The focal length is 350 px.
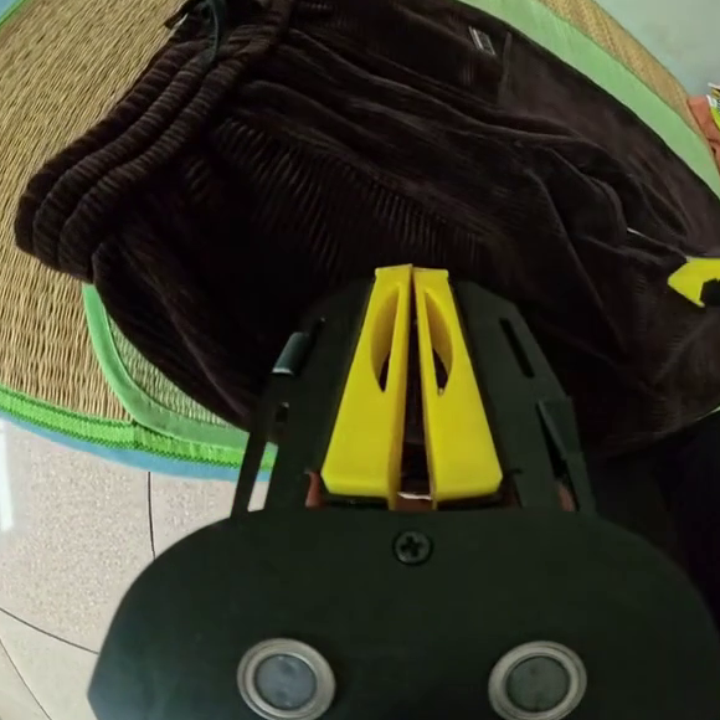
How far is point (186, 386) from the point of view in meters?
0.253

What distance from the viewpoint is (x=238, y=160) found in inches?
9.77

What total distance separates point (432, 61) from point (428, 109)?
0.121m

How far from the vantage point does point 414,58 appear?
0.324m

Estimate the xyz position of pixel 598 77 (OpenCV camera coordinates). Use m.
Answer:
(0.507, -0.589, 0.464)

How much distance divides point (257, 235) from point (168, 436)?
173 millimetres

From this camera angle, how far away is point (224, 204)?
0.251m

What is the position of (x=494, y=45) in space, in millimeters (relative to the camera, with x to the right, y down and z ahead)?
(198, -483, 367)

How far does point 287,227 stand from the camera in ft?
0.872

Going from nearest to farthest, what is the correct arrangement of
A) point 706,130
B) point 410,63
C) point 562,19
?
point 410,63 → point 562,19 → point 706,130

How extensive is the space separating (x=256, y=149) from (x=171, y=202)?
0.264 ft

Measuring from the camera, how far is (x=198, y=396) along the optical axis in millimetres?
255

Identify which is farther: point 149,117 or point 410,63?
point 410,63

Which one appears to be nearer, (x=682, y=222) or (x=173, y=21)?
(x=173, y=21)

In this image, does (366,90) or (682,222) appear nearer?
(366,90)

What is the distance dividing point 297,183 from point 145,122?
14.1 centimetres

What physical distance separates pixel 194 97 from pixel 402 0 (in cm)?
34.8

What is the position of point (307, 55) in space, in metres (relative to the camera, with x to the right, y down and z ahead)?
(-0.068, -0.305, 0.269)

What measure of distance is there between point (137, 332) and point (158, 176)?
4.66 inches

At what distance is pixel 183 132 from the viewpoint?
224 mm

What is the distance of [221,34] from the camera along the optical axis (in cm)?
22.0

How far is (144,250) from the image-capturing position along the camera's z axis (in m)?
0.226

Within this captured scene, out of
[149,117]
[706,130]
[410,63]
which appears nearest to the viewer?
[149,117]
